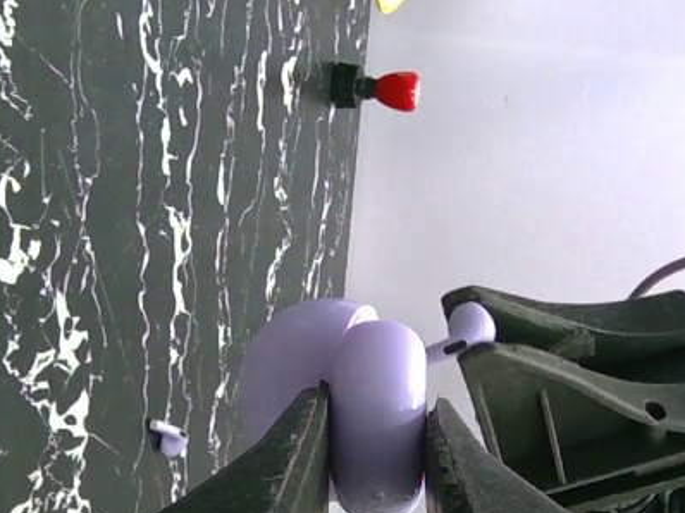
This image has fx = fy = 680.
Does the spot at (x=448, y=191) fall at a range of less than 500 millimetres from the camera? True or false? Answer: false
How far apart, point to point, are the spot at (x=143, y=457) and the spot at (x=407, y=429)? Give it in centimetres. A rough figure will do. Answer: The direct distance between the spot at (x=143, y=457) and the spot at (x=407, y=429) works out to 28 centimetres.
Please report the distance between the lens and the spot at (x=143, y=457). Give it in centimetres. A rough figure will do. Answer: The distance from the camera to the spot at (x=143, y=457) is 37 centimetres.
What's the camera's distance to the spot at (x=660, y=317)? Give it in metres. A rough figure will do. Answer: In this image, the depth of the spot at (x=660, y=317) is roughly 0.27 metres.
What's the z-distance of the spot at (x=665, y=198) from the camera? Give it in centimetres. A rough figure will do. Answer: The depth of the spot at (x=665, y=198) is 71 centimetres.
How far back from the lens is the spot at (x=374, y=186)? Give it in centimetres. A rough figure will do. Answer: From the viewpoint of this photo, the spot at (x=374, y=186) is 79 centimetres away.
